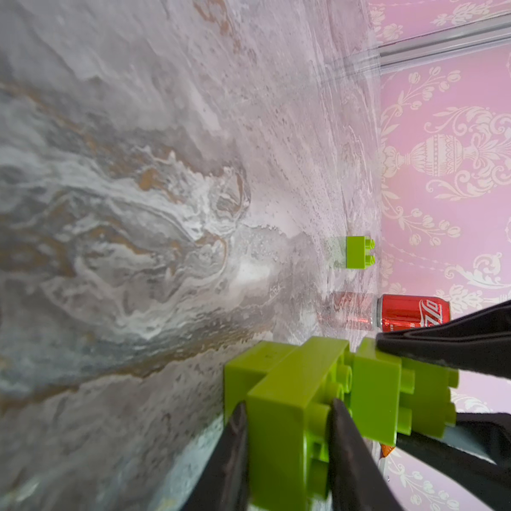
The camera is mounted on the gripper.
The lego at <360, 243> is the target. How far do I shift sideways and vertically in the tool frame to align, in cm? right 7.1, then down 3.8
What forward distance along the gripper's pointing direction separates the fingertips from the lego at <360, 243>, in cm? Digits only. 20.2
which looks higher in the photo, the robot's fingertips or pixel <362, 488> the robot's fingertips
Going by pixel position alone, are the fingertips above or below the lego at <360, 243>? below
